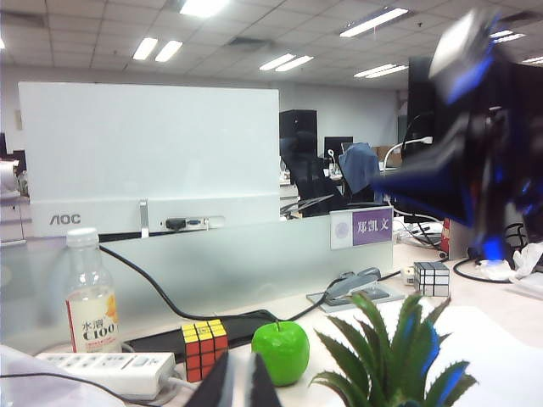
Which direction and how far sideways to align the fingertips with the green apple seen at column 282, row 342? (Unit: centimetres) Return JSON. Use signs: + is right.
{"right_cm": 1.1}

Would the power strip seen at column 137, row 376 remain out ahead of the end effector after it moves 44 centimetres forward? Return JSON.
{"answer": false}

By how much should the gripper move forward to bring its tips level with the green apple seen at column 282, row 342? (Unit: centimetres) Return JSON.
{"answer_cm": 27.9}

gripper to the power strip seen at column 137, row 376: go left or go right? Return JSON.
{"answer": "left"}

